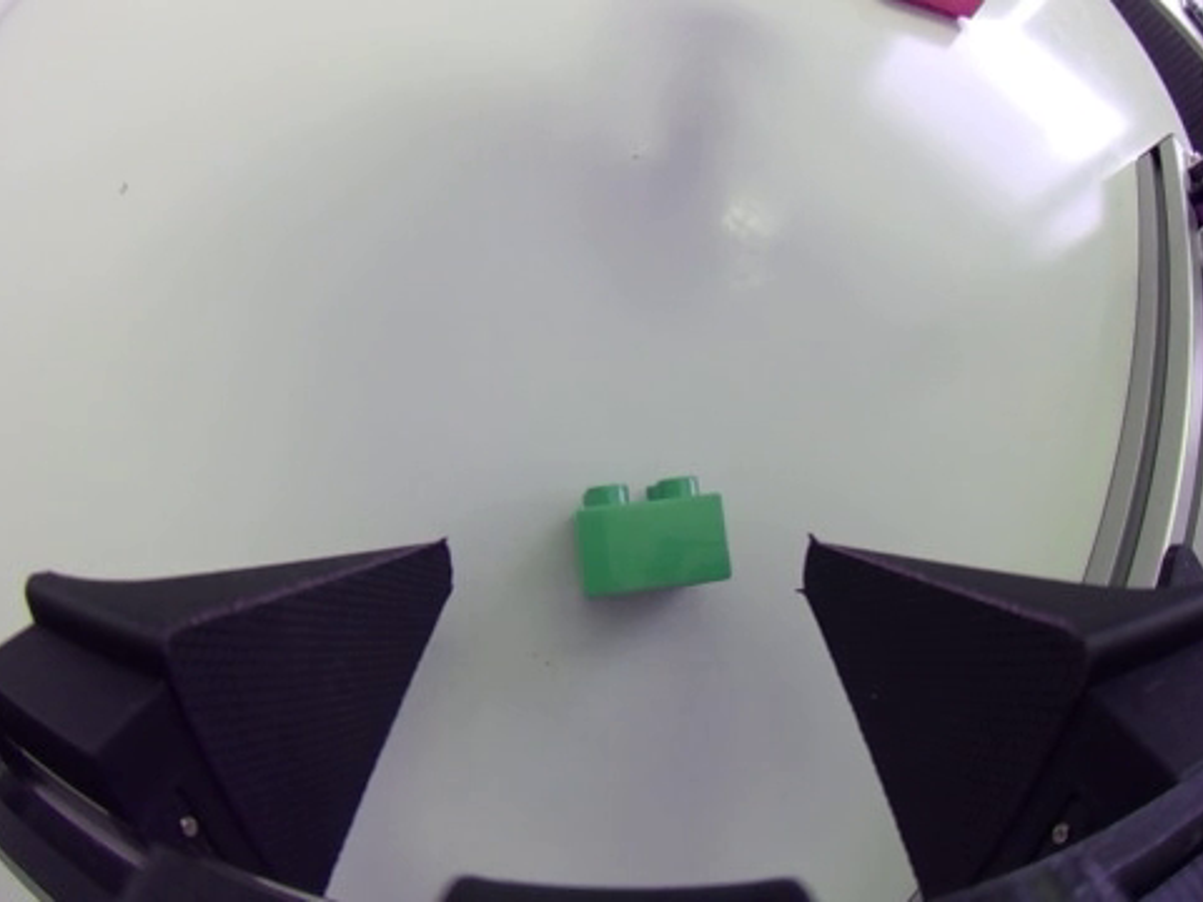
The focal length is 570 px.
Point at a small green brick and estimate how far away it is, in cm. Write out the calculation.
Location: (652, 542)
Opposite edges: (576, 544), (723, 527)
Span in the image = √((723 - 576)² + (544 - 527)²) = 148 px
True span ≈ 3.1 cm
Distance = focal length · true span / span in the image = 570 · 3.1 / 148 = 11.9 cm
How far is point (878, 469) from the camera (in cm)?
15.9
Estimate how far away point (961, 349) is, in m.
0.172
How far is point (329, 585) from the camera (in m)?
0.068
